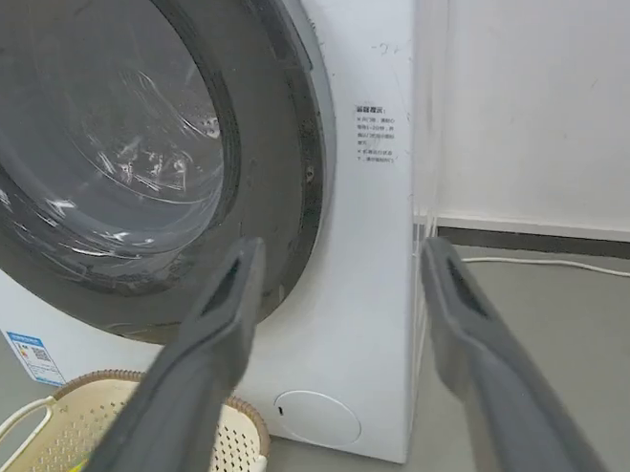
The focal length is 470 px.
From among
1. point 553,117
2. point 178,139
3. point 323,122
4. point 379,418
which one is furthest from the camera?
point 553,117

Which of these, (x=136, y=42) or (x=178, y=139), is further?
(x=178, y=139)

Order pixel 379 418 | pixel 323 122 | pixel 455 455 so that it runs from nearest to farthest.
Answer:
pixel 323 122 < pixel 379 418 < pixel 455 455

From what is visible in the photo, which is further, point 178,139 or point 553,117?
point 553,117

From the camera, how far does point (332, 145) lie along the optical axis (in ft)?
1.180

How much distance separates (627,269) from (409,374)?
0.651 metres

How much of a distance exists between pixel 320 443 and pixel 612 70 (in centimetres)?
74.9

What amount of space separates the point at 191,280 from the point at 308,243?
14.9 cm

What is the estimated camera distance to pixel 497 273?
3.116 ft

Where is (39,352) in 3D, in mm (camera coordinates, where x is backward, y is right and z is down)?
(-717, -413, 174)

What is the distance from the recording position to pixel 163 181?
0.511 metres

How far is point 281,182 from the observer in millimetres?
366

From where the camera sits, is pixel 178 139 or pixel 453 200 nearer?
pixel 178 139

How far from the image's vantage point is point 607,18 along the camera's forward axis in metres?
0.717

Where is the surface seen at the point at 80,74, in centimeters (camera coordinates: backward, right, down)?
(-47.3, -23.5, -16.3)

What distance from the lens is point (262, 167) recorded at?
0.368 meters

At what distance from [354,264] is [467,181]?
1.935ft

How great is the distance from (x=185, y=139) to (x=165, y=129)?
0.91 inches

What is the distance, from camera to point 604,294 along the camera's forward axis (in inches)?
33.96

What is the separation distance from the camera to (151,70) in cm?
43.9

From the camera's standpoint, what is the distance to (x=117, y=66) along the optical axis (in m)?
0.453

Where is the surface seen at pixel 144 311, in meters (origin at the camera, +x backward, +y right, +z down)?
(-0.504, -0.179, 0.078)

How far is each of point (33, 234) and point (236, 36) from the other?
0.360 meters
